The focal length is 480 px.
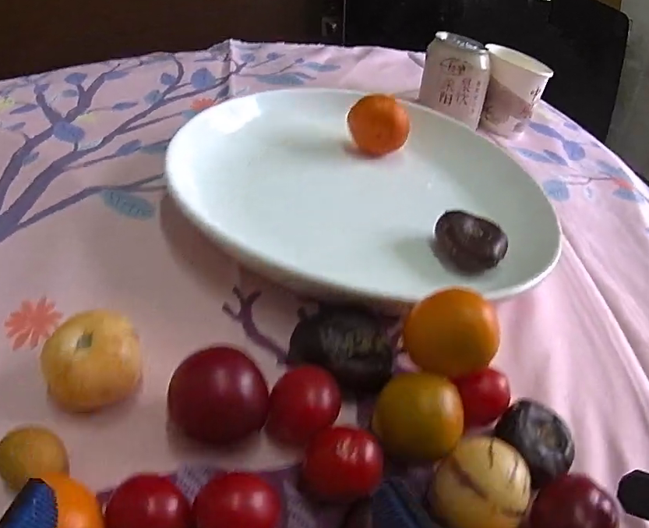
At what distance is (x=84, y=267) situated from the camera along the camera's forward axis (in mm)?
239

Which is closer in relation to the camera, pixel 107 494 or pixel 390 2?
pixel 107 494

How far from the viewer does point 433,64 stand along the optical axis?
426 millimetres

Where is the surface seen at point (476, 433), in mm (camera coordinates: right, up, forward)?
(70, -70, 195)

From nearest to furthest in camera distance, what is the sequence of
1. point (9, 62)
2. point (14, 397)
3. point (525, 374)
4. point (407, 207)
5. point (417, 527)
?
point (417, 527) → point (14, 397) → point (525, 374) → point (407, 207) → point (9, 62)

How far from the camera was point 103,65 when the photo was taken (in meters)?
0.492

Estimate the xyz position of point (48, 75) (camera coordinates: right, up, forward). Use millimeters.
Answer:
(-304, 241, 471)

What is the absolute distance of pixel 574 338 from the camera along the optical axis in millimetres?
261

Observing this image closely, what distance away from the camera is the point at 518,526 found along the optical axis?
149 millimetres

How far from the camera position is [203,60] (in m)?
0.494

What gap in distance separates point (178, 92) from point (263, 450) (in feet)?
1.232

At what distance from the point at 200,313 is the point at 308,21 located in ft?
3.472

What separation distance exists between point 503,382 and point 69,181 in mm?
299

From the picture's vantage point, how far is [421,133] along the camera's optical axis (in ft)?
1.276

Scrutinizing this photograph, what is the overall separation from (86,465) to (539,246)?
0.898ft

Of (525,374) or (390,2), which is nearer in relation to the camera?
(525,374)

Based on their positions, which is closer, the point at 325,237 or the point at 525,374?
the point at 525,374

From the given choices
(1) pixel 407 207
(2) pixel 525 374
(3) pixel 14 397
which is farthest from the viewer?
(1) pixel 407 207

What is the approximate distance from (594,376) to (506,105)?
0.985 feet

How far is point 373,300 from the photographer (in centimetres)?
20.9

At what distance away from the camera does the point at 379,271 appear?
263 mm

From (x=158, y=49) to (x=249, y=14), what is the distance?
0.748 ft

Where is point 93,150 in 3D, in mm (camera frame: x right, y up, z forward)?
(-176, 97, 343)
